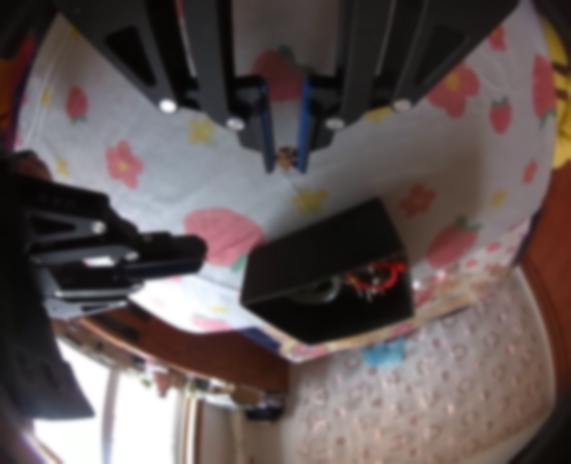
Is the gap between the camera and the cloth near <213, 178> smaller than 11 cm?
Nope
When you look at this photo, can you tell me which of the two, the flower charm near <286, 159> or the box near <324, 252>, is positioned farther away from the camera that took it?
The box
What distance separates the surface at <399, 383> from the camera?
126.7 cm
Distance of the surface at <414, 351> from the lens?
138.4 cm
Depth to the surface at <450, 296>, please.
83.8 cm
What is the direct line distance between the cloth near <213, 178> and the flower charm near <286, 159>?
6.1 cm
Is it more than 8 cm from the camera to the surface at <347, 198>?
Yep
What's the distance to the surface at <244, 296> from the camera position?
16.1 cm
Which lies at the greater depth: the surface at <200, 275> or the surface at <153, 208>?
The surface at <200, 275>
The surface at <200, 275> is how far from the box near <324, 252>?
15.6 cm
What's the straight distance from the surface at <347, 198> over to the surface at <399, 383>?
197.3 cm
